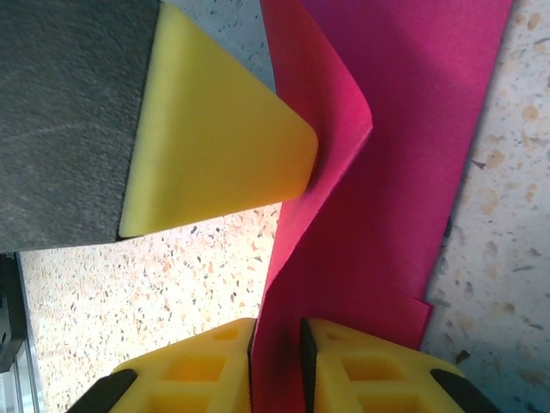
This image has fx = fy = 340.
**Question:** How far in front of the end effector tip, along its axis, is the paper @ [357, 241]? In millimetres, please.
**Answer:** 8 millimetres

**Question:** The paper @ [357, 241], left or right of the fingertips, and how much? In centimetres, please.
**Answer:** 2 centimetres to the right

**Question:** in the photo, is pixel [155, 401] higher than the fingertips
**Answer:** no

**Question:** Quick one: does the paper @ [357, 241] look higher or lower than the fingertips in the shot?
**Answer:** higher

